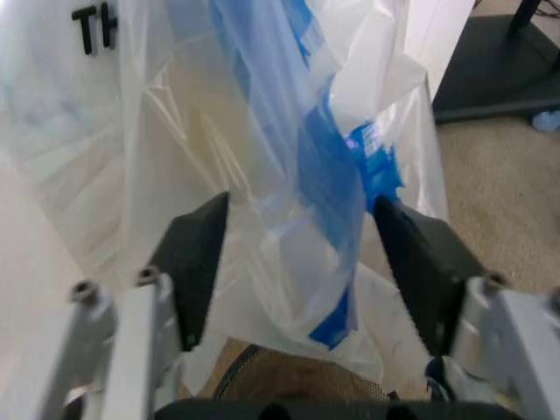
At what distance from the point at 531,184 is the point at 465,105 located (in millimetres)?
255

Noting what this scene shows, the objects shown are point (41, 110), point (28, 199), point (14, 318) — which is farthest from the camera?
point (14, 318)

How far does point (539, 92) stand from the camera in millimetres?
939

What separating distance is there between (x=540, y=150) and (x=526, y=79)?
20.6 cm

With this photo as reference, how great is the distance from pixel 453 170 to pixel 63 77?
37.57 inches

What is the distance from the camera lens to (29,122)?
7.80 inches

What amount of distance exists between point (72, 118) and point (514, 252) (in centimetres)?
93.1

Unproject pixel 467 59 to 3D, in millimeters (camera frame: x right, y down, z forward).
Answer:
(691, -419, 1025)

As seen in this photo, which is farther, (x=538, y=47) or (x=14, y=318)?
(x=538, y=47)

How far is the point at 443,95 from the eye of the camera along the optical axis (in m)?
0.916

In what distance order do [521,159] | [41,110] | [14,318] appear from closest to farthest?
[41,110], [14,318], [521,159]

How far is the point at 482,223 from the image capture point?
30.18 inches

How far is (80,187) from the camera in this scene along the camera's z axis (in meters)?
0.250

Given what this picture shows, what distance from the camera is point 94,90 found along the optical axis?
0.220 m

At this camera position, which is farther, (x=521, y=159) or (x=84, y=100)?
(x=521, y=159)

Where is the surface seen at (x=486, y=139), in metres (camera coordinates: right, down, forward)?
(0.687, -0.180, 0.929)

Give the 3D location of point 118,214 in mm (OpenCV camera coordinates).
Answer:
(-167, 2, 295)

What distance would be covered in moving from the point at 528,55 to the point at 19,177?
145.8 cm

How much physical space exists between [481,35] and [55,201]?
141.8 centimetres

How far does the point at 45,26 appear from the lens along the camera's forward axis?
0.181m

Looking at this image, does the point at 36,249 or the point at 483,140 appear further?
the point at 483,140

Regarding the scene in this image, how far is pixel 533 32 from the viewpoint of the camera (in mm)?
1120

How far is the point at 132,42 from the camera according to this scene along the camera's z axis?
0.698 feet
